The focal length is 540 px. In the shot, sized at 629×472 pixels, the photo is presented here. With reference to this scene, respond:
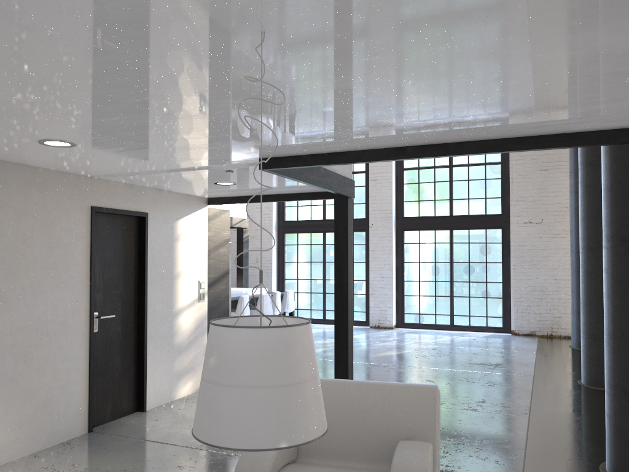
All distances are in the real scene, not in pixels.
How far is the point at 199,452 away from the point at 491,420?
9.01ft

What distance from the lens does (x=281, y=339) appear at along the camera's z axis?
162 cm

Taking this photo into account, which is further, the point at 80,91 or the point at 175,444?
the point at 175,444

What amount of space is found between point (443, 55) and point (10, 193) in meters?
3.55

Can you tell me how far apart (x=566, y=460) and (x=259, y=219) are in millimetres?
10172

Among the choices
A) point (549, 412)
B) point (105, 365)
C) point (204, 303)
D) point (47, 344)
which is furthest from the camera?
point (204, 303)

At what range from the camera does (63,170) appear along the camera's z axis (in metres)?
4.57

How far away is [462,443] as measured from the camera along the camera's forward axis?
4557 mm

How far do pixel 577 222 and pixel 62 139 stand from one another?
28.4 feet

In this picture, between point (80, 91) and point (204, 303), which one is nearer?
point (80, 91)

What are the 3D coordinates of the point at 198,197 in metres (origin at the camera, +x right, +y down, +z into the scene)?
(-1.37, -0.55, 6.41)

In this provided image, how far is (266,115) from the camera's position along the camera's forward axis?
2841 mm

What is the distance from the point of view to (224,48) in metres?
1.94

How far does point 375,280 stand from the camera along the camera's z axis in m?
12.3

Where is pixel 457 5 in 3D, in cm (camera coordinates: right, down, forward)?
(42, -71, 161)

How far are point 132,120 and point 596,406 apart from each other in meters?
5.35

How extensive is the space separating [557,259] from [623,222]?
24.8 ft

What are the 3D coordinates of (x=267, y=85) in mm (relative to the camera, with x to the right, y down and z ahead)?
(-202, -685, 2343)

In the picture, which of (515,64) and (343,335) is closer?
(515,64)

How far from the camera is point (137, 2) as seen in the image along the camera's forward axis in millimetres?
1593

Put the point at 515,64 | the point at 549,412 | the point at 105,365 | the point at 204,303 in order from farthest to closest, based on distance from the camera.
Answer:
the point at 204,303, the point at 549,412, the point at 105,365, the point at 515,64

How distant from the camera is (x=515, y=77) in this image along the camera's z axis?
7.35 ft

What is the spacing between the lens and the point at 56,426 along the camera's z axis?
4.53 meters
